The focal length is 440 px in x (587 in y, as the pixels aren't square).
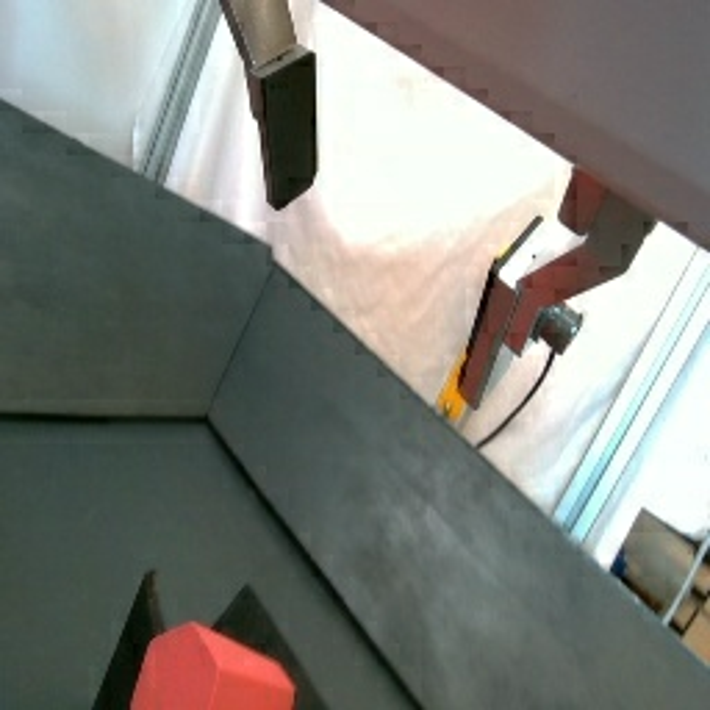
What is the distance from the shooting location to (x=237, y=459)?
0.500 meters

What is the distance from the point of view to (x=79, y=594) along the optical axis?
0.924 ft

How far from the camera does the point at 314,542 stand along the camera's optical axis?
1.466ft

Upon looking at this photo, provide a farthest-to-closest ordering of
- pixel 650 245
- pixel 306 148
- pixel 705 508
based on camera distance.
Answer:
pixel 650 245 → pixel 705 508 → pixel 306 148

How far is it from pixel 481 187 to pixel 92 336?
0.498 meters

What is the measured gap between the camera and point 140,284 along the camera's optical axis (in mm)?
464

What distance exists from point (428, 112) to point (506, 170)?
137 mm

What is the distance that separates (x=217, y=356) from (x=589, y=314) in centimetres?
47.1

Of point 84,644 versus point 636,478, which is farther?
point 636,478

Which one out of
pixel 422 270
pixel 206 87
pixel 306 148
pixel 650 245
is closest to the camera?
pixel 306 148

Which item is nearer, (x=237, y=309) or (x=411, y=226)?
(x=237, y=309)

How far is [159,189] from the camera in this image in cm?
50.2

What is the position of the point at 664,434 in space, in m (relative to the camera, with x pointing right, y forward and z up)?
(0.353, 0.478, -0.064)

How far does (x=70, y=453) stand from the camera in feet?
1.206

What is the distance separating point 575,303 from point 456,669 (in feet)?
1.208

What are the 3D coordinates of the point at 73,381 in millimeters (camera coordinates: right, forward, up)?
(-250, 395, -16)

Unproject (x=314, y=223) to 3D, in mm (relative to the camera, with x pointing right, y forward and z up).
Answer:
(-53, 727, 169)

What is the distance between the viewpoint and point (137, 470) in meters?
0.401

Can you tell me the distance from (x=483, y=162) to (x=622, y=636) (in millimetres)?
453

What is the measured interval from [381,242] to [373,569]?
1.226ft

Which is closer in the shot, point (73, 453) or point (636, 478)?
point (73, 453)

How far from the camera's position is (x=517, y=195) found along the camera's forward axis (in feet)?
1.930

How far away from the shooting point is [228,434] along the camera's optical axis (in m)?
0.514
